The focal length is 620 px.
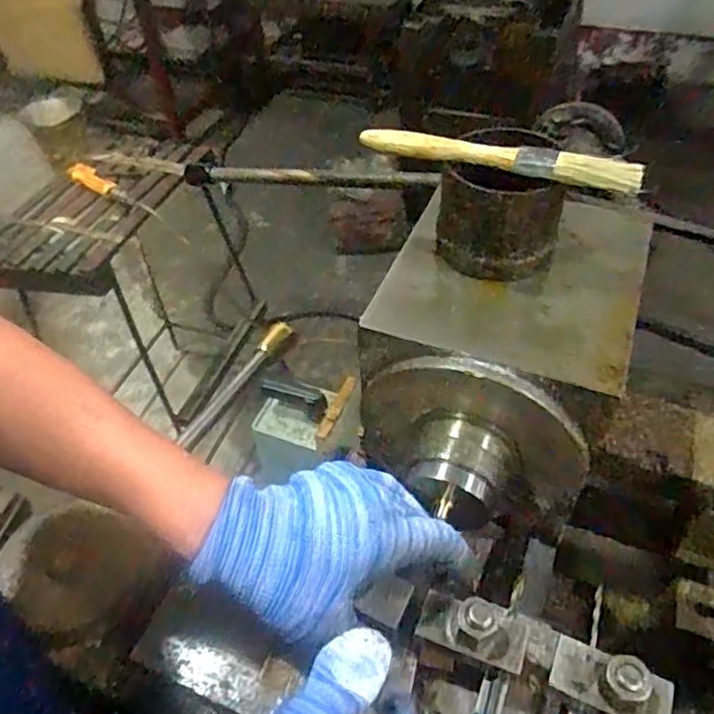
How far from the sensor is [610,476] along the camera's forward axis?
530mm

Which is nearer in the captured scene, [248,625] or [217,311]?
[248,625]

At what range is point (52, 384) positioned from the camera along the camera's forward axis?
0.317 meters

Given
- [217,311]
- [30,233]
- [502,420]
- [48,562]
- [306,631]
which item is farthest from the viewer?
[217,311]

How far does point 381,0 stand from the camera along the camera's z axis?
2.378 metres

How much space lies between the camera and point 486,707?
30.2cm

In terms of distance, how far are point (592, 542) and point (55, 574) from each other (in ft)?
1.547

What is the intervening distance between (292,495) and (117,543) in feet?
0.630

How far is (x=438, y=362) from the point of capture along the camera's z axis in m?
0.362

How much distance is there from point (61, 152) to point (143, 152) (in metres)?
1.608

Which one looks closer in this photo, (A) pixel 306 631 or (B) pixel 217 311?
(A) pixel 306 631

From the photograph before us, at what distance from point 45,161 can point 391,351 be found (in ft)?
8.496

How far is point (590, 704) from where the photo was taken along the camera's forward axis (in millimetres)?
289

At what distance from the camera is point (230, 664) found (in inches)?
14.88

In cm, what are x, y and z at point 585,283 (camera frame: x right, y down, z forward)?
(14.1, -4.6, 38.1)

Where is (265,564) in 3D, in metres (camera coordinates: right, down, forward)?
(-0.042, 0.097, 0.288)

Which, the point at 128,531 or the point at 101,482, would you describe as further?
the point at 128,531

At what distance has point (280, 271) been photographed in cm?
222.2

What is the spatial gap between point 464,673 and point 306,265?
6.272ft

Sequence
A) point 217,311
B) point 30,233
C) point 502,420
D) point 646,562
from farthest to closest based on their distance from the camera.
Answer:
1. point 217,311
2. point 30,233
3. point 646,562
4. point 502,420

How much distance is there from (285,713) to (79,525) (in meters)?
0.268

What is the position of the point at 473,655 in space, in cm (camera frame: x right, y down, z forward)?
(5.7, 14.7, 30.5)

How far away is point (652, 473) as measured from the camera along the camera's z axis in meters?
0.515
